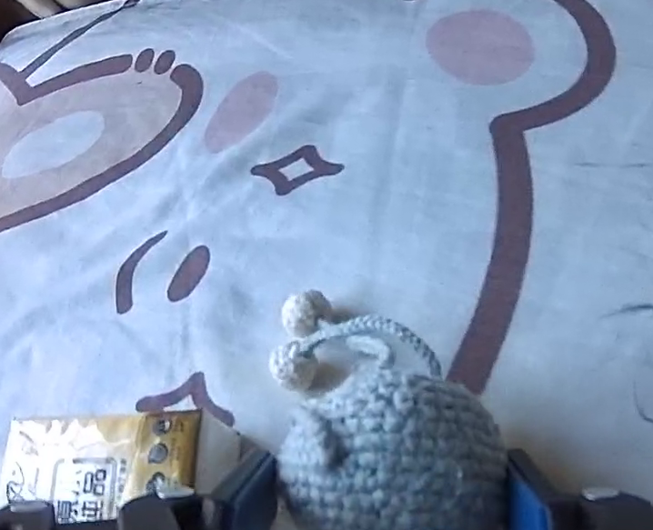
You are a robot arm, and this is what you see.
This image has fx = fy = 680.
The spot at [473, 310] lies at roughly 201mm from the camera.
The direct distance between the spot at [473, 310] and the spot at [196, 291] works out to 97mm.
Checking the spot at [365, 435] against the spot at [230, 89], the farther from the camera turns out to be the spot at [230, 89].
The range from the camera to the spot at [354, 227] is 233mm.
The distance separating the spot at [556, 507] and the spot at [365, 435] is roughly 39mm.
In this photo, of the spot at [556, 507] and the spot at [196, 291], the more distant one is the spot at [196, 291].
Looking through the camera, the spot at [77, 87] is about 351mm away.
